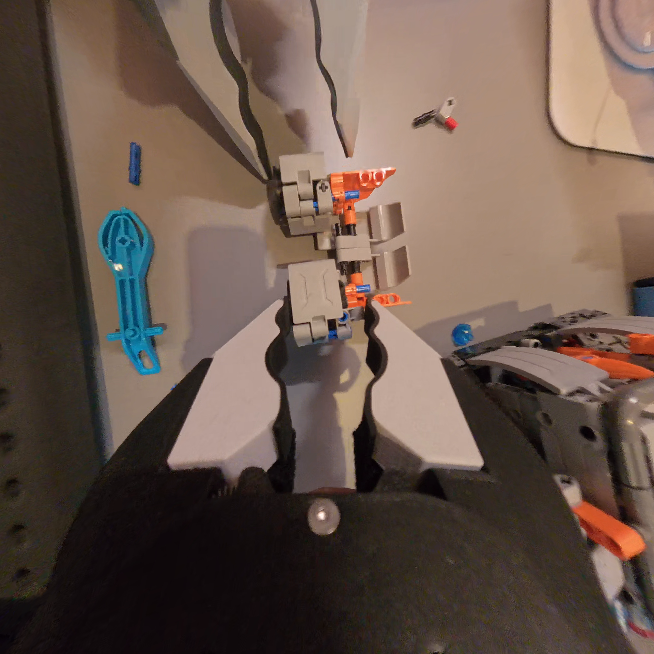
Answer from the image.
Query: Say whether the spot at (x=619, y=535) sits closer to the lens than the spot at (x=12, y=82) does. (Y/N)
Result: Y
Query: Say whether the spot at (x=174, y=293) sits closer to the lens than the spot at (x=115, y=611) does. (Y/N)
Result: N
Query: Say whether the spot at (x=396, y=188) sits closer to the lens than the spot at (x=349, y=250) does. (Y/N)
Result: N
Query: Compute the depth of the spot at (x=514, y=264) in camera coordinates. [metres]
Result: about 0.219 m
Query: dist the spot at (x=115, y=611) to the spot at (x=12, y=82) in metres?
Result: about 0.236 m
